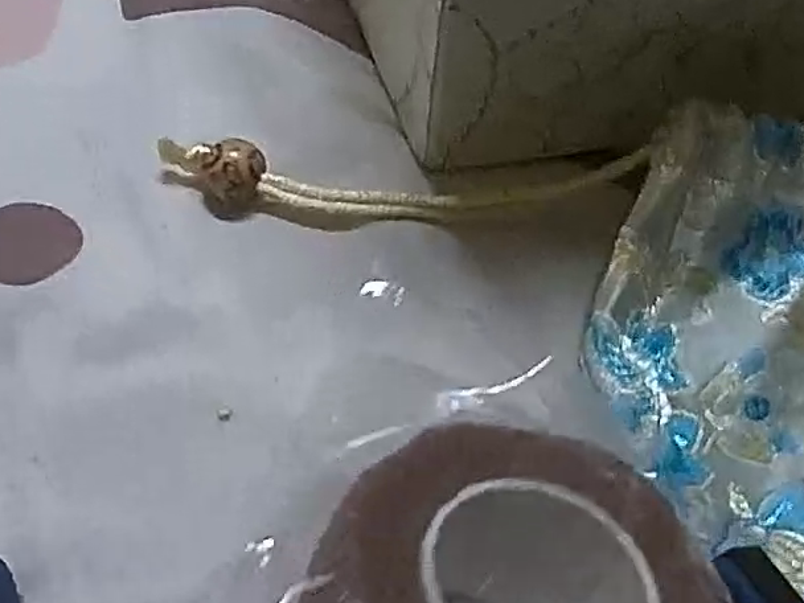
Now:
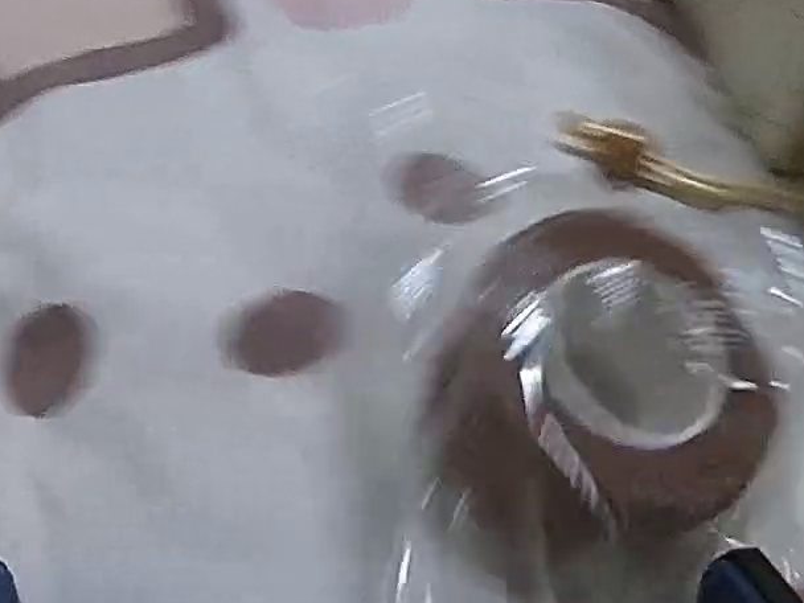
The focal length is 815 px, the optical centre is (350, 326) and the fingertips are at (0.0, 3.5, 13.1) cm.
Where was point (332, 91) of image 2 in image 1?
out of view
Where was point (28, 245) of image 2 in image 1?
out of view
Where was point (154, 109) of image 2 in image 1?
out of view
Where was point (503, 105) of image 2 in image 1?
[118, 139]
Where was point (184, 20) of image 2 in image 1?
out of view
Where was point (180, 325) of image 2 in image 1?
out of view
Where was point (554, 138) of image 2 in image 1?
[160, 168]
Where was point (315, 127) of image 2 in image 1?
out of view
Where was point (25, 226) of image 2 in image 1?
out of view
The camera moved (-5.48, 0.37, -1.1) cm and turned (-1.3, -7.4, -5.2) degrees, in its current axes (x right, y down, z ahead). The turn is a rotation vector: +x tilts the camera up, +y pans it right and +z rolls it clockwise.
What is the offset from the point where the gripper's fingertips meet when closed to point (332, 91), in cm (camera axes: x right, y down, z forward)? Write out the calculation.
Same point in image 1: out of view, so can't triangulate
Depth ≈ 16.9 cm
Right of the camera = (x − centre x) × depth / focal length = (332 − 350) × 16.9 / 815 = -0.4 cm
Down from the camera = (y − centre y) × depth / focal length = (91 − 326) × 16.9 / 815 = -4.9 cm
From the fingertips = (right, down, depth) − fingertips = (-0.4, -4.9, 16.9) − (0.0, 3.5, 13.1) = (-0.4, -8.4, 3.8) cm
Between the fingers? no
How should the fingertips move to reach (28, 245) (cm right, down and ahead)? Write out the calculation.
Same point in image 1: out of view, so can't triangulate
Depth ≈ 14.4 cm
Right of the camera ≈ -6.0 cm
Down from the camera ≈ -1.5 cm
From the fingertips = (right, down, depth) − fingertips = (-6.0, -1.5, 14.4) − (0.0, 3.5, 13.1) = (-6.0, -5.0, 1.3) cm
Between the fingers? no
